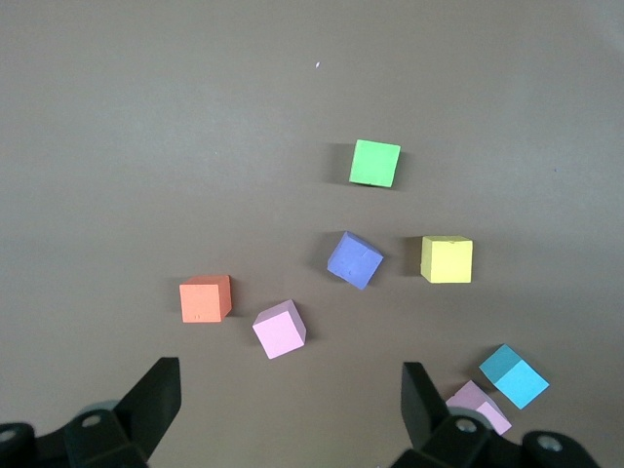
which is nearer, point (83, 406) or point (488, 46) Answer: point (488, 46)
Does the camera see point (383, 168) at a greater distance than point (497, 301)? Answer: no
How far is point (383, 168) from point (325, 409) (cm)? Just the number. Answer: 42.3
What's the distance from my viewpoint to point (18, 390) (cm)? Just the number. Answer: 67.0
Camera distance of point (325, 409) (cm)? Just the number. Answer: 65.6
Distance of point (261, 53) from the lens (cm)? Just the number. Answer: 57.3
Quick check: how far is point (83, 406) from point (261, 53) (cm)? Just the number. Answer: 67.8
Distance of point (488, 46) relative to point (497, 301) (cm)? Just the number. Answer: 39.8
